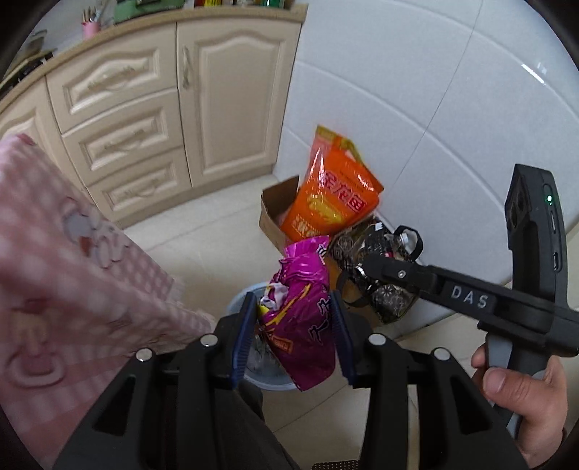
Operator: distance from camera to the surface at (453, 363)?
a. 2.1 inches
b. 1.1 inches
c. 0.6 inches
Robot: a. 2.1 inches
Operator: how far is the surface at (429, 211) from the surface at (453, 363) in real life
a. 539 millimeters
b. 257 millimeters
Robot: a. 539 millimeters
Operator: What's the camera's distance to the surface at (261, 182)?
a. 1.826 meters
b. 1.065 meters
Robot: b. 1.065 meters
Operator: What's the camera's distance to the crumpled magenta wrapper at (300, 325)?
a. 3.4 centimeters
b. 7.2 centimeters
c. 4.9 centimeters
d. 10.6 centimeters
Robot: d. 10.6 centimeters
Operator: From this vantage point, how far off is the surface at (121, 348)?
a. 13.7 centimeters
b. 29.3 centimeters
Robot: a. 13.7 centimeters
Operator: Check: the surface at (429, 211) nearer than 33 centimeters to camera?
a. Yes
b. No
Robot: b. No
